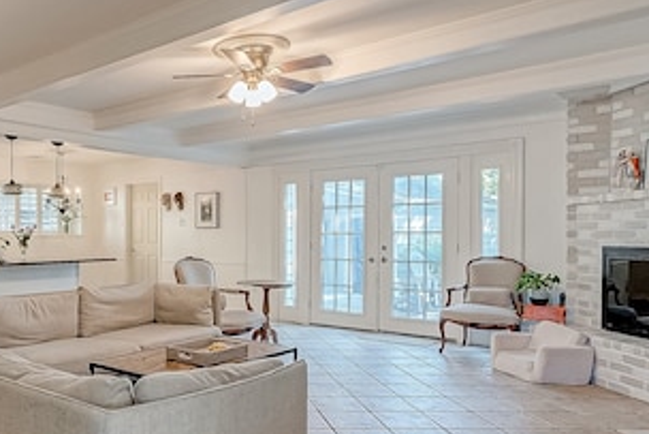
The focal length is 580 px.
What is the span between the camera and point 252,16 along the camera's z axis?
114 inches

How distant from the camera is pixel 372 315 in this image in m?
7.29

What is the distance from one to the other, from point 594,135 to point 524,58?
133 centimetres

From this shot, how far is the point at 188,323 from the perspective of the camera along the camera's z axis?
4.76 metres

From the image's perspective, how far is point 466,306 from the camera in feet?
19.7

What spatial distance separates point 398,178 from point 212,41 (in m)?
3.94

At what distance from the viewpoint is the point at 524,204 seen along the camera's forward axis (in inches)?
253

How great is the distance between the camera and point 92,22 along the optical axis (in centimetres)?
327

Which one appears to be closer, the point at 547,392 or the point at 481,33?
the point at 481,33

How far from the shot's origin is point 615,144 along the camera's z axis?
17.6 ft

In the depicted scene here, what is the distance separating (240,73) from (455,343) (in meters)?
4.04

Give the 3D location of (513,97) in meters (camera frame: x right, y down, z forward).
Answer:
(1.42, -0.94, 5.07)

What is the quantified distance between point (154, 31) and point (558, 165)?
4399 mm

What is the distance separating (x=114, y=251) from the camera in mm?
9287

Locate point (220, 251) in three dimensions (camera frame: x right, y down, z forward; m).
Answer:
(-1.58, 0.51, 8.40)

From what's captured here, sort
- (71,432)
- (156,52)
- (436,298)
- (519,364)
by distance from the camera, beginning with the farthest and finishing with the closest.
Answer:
(436,298)
(519,364)
(156,52)
(71,432)

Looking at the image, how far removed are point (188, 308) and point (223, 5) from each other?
2.69 metres

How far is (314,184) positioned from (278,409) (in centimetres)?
589

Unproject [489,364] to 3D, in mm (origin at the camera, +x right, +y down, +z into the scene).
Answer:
(1409, 1338, 5595)

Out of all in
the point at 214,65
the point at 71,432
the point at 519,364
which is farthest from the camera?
the point at 519,364

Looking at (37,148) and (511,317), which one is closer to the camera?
(511,317)

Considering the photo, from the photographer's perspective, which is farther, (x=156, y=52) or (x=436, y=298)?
(x=436, y=298)

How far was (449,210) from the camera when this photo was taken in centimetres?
684
